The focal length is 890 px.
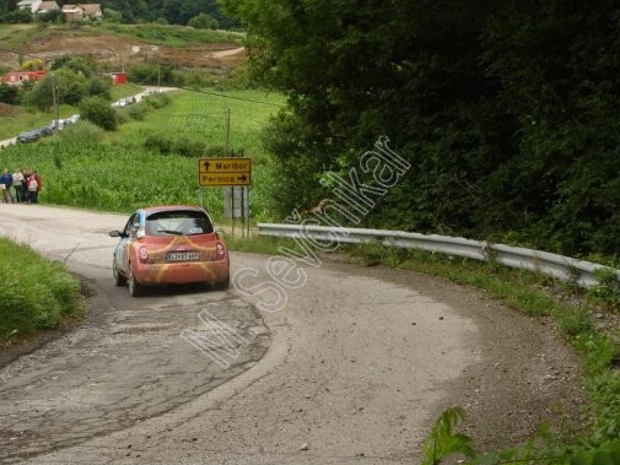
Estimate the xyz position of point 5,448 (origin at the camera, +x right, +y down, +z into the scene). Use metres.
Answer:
(-2.46, 1.75, 7.14)

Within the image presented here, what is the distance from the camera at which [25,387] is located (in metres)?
9.30

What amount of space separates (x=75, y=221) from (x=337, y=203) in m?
14.5

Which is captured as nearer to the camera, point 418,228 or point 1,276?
point 1,276

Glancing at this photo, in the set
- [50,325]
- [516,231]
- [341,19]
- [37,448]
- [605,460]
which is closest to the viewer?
[605,460]

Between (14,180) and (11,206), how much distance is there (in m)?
5.21

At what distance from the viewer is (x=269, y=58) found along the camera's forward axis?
80.2 feet

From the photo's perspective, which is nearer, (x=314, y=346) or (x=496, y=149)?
(x=314, y=346)

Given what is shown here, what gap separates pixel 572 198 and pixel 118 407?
9.31 m

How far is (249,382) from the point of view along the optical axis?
9.13 m

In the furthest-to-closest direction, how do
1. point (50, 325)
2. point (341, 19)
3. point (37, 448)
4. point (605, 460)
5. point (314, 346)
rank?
point (341, 19) > point (50, 325) > point (314, 346) > point (37, 448) > point (605, 460)

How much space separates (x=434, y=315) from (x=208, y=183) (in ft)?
38.0

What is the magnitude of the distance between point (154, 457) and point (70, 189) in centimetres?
4307

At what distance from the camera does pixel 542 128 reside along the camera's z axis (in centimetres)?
1615

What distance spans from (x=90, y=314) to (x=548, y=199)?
337 inches

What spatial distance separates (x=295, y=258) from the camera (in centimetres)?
2015

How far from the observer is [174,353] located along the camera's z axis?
10.7 meters

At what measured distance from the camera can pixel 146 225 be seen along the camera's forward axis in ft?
53.9

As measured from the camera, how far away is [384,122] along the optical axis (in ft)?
68.0

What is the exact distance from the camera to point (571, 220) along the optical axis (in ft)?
49.7

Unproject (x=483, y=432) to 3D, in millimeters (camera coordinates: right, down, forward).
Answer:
(1341, 1550, 6895)

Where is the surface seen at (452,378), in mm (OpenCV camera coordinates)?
(1400, 1437, 8759)

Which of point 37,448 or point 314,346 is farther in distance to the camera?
point 314,346
